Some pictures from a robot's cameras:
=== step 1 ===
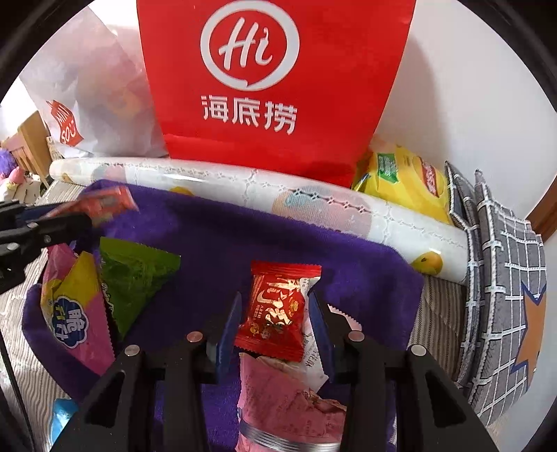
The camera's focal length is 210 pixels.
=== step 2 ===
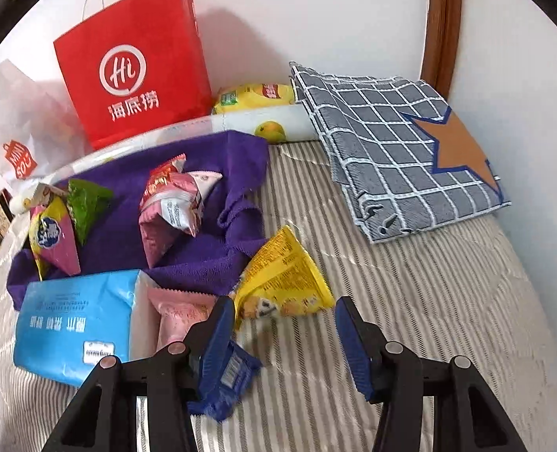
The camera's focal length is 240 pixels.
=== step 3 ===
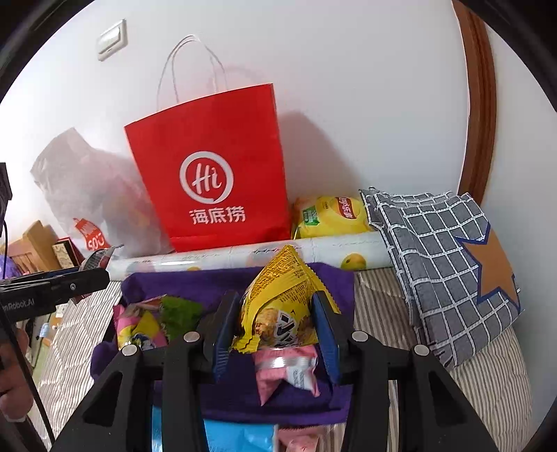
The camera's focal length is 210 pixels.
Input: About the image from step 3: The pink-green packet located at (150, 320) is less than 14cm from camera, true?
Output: Nope.
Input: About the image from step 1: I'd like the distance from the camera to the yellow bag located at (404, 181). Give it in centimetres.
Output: Roughly 19.8cm.
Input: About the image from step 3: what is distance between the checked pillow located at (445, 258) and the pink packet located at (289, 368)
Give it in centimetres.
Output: Roughly 28.6cm.
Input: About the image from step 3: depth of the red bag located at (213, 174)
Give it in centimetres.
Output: Roughly 28.4cm.
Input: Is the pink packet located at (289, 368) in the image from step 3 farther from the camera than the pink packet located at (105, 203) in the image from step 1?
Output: Yep.
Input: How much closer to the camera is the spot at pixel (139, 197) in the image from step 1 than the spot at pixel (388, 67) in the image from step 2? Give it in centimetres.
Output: 21.5cm.
